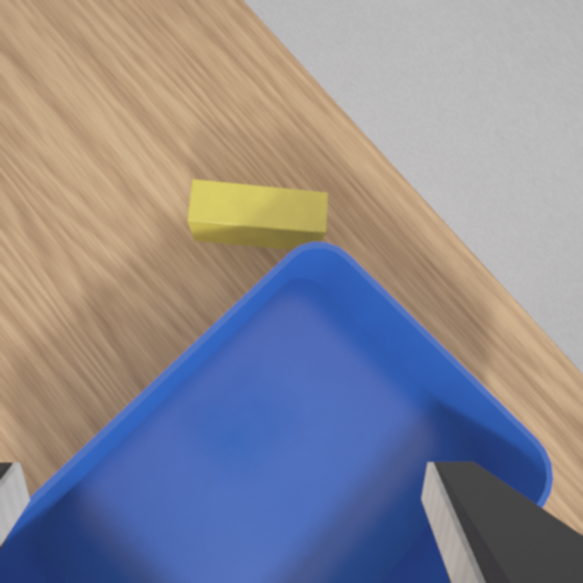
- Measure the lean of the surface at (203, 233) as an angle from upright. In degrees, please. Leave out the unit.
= 0
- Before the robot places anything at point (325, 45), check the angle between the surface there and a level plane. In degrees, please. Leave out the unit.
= 0
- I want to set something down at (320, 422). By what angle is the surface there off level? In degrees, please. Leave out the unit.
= 0
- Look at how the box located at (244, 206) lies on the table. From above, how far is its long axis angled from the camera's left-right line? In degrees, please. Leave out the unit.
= 3
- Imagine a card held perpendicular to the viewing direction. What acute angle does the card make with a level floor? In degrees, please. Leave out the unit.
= 13
